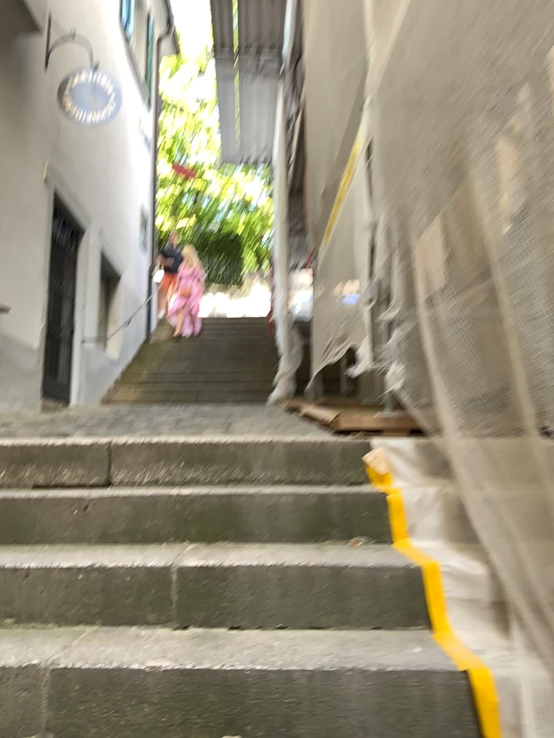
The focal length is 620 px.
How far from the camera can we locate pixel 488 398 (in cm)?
159

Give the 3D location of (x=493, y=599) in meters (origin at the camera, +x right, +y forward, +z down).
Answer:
(0.56, 1.60, 0.61)

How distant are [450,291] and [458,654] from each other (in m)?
0.97

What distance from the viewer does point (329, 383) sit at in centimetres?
446

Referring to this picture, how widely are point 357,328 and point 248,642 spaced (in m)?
2.07

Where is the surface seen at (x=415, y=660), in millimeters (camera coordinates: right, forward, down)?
(304, 1364, 650)

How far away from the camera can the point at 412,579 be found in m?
1.64

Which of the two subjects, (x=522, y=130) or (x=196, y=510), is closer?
(x=522, y=130)

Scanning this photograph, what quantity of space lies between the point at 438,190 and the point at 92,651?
1.57m

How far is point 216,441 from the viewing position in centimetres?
225

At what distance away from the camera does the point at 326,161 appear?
14.3 ft

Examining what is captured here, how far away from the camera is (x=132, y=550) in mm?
1758

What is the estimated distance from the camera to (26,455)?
222 centimetres

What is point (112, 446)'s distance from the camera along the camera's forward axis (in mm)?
2244

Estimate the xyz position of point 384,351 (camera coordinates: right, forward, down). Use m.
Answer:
(0.45, 2.60, -0.06)

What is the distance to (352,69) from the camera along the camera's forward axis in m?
3.75

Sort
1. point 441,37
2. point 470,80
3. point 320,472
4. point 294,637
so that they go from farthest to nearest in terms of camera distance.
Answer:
1. point 320,472
2. point 441,37
3. point 470,80
4. point 294,637

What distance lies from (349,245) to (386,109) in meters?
1.23

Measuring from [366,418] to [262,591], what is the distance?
3.40 feet

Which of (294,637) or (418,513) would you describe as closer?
(294,637)

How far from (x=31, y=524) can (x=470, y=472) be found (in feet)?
4.54

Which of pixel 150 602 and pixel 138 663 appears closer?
pixel 138 663

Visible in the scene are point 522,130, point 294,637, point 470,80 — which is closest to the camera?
point 522,130
